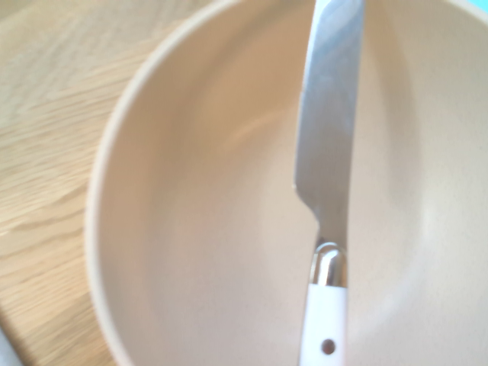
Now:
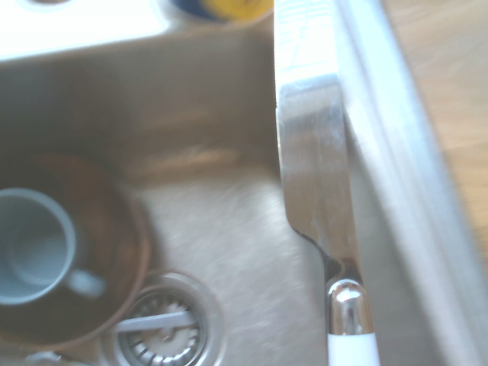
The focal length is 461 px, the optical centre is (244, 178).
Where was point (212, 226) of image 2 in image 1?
out of view
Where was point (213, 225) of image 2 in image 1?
out of view
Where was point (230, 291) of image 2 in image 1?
out of view
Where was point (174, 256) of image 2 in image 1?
out of view
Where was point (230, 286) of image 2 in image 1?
out of view
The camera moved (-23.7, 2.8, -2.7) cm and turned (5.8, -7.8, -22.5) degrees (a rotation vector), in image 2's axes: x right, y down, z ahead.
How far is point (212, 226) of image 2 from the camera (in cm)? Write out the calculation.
Same point in image 1: out of view, so can't triangulate
Depth by eye ≈ 48.1 cm
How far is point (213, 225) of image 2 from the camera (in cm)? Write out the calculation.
Same point in image 1: out of view, so can't triangulate
Depth by eye ≈ 48.1 cm
